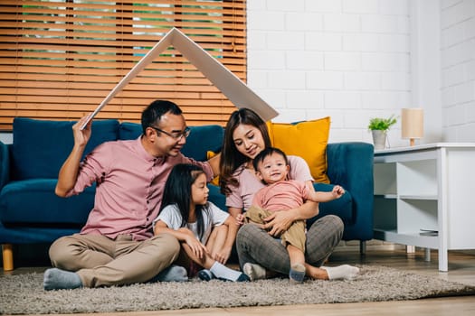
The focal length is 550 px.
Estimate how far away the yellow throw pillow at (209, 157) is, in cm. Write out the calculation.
Edge pixels: (213, 150), (212, 182)
Actual span ≈ 17.9 cm
Apparent span = √((213 - 212)² + (182 - 150)²) = 32 px
Distance = focal length · actual span / apparent span = 550 · 17.9 / 32 = 307.7 cm
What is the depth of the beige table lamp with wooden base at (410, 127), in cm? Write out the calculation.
Edge pixels: (412, 108), (412, 145)
Actual span ≈ 23.6 cm
Apparent span = 145 - 108 = 37 px
Distance = focal length · actual span / apparent span = 550 · 23.6 / 37 = 350.8 cm
